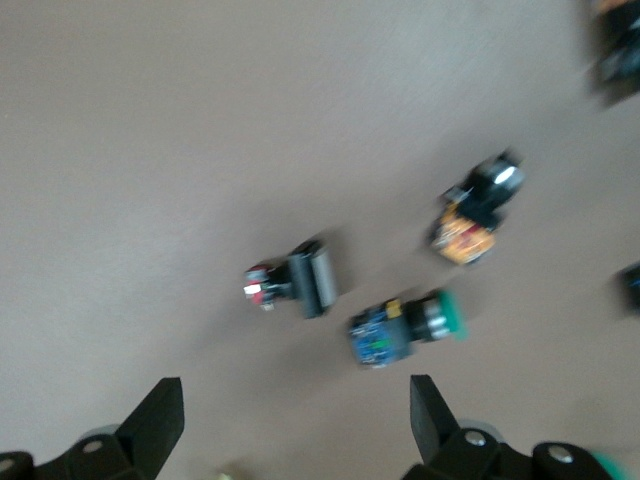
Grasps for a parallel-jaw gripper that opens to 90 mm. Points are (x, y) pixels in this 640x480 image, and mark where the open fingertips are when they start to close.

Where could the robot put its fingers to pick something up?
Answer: [[432, 188], [509, 218]]

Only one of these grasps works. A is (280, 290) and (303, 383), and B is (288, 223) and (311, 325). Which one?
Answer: B

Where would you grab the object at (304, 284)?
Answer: [[278, 235], [296, 311]]

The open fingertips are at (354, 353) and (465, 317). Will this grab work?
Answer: Yes

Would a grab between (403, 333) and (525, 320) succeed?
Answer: No

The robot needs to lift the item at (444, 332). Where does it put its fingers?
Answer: [[386, 287], [417, 350]]

